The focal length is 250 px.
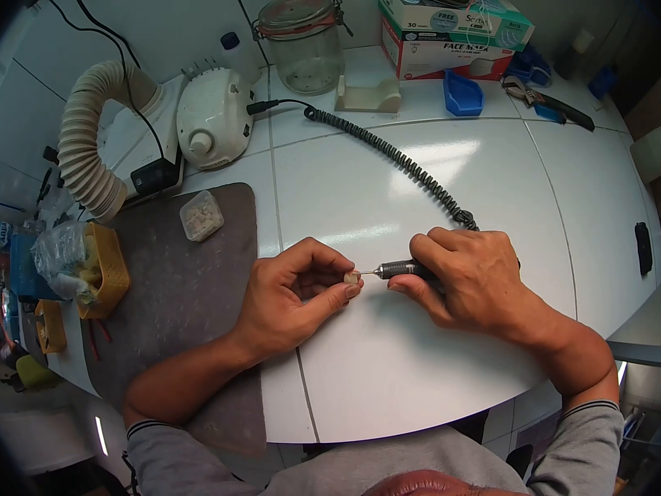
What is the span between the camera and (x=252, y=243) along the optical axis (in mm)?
304

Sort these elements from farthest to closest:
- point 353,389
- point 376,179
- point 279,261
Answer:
1. point 376,179
2. point 353,389
3. point 279,261

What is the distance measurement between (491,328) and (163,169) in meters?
0.43

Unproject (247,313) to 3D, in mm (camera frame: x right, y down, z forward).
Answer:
(-79, 62, 227)

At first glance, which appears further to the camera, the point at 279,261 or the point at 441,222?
the point at 441,222

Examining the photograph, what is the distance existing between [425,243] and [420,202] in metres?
0.08

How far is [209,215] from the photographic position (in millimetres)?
309

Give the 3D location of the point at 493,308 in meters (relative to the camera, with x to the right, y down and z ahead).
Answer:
(0.148, 0.056, 0.191)

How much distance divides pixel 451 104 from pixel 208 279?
0.41 m

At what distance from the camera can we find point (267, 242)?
30.3cm

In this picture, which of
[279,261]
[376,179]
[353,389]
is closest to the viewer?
[279,261]

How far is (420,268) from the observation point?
0.770 feet

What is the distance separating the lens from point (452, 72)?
291mm

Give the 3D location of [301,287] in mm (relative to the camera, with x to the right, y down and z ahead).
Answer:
(-30, 41, 266)

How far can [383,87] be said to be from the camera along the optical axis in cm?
30.5

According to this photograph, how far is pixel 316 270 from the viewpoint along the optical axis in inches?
10.17

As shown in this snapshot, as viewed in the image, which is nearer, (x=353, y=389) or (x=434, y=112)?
(x=353, y=389)

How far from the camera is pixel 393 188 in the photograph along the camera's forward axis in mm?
295

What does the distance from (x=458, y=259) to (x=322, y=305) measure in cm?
13.0

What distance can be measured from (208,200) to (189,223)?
0.04 metres

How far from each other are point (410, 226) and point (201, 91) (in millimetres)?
341

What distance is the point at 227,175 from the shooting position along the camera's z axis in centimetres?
32.7
